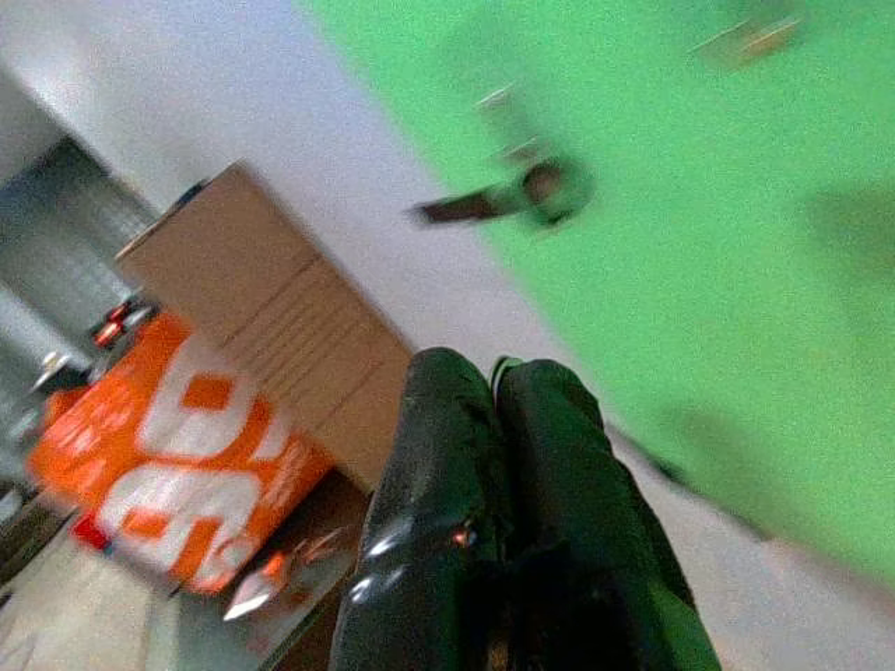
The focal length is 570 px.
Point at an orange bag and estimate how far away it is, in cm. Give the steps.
Pixel: (188, 467)
Edge pixels: (93, 385), (264, 538)
Size in pixels = sqrt((264 - 93)**2 + (538 - 385)**2) = 229 px
Actual size ~ 30.1 cm
Distance = focal length * actual size / size in pixels = 570 * 30.1 / 229 = 74.9 cm
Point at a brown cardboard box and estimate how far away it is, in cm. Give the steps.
Pixel: (253, 306)
Edge pixels: (246, 371), (336, 273)
Size in pixels = sqrt((336 - 246)**2 + (371 - 273)**2) = 133 px
Actual size ~ 15.3 cm
Distance = focal length * actual size / size in pixels = 570 * 15.3 / 133 = 65.6 cm
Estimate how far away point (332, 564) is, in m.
0.676
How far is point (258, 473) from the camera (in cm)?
77.1
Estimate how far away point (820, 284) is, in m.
0.166
